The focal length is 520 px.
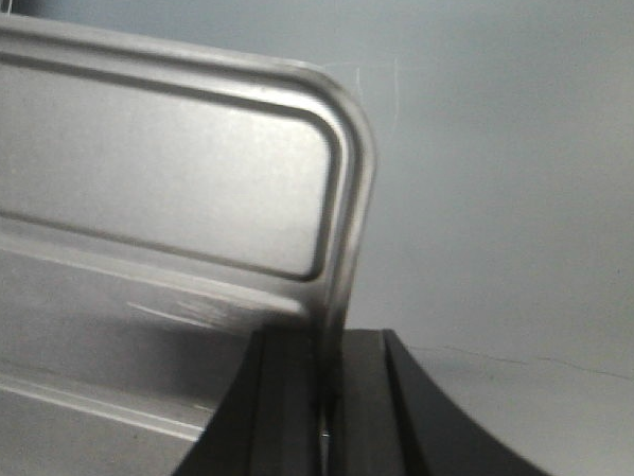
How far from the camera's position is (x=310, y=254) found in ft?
0.385

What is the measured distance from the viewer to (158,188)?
0.118 meters

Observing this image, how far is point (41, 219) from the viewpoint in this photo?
113 mm

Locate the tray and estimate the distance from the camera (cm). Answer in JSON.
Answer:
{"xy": [158, 168], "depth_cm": 11.7}

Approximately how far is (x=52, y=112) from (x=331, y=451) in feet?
0.305

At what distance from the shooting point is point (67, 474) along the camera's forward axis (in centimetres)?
14.4

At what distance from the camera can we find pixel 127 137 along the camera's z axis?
0.381ft

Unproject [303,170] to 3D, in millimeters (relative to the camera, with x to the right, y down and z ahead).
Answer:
(-3, -15, 112)

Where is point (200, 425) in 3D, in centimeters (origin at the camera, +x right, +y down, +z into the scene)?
(-2.9, 4.7, 13.4)

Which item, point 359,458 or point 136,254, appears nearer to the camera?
point 359,458

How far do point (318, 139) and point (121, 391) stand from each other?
73mm

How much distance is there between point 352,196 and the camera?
11.2 centimetres

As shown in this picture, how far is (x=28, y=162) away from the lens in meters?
0.112

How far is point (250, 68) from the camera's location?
0.348ft

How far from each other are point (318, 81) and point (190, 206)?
0.131ft

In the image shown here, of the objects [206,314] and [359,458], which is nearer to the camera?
[359,458]

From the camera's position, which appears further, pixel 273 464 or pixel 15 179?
pixel 15 179

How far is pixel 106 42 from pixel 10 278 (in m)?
0.057
